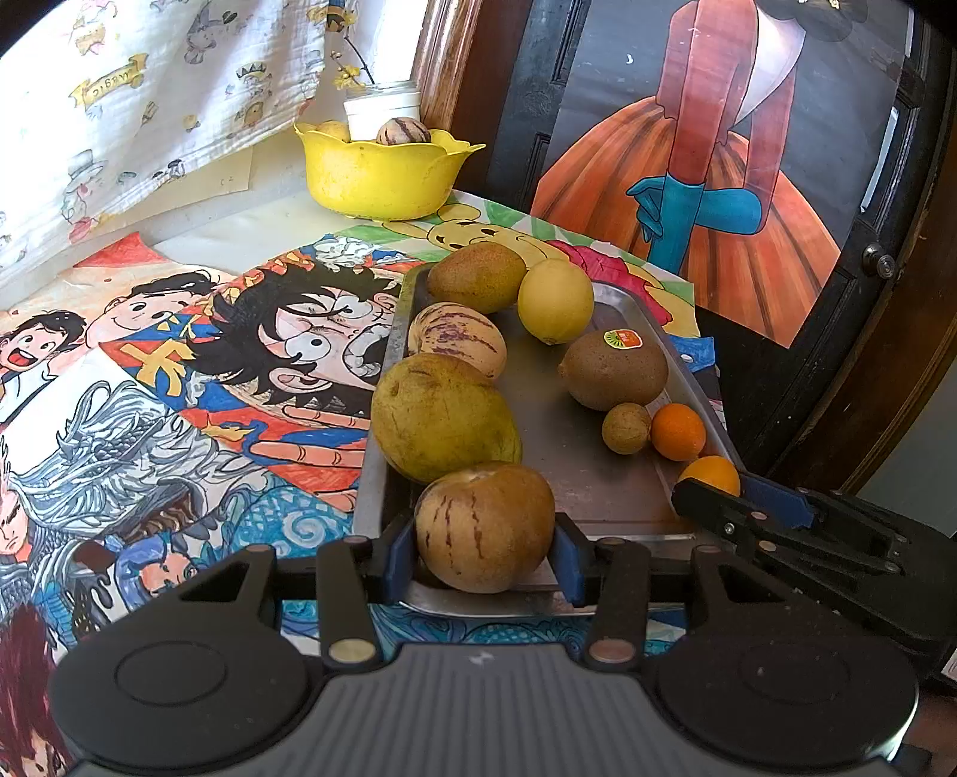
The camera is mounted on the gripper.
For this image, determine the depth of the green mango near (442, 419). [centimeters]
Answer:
Estimated at 16.0 centimeters.
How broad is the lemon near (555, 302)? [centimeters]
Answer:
My estimate is 5.2 centimeters.
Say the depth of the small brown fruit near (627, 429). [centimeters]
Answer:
The camera is 22.5 centimeters from the small brown fruit near (627, 429).
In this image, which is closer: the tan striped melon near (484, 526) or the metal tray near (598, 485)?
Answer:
That's the tan striped melon.
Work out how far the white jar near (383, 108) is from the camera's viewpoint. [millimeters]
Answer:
About 367 millimeters from the camera.
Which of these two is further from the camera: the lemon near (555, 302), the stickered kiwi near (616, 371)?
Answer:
Probably the lemon.
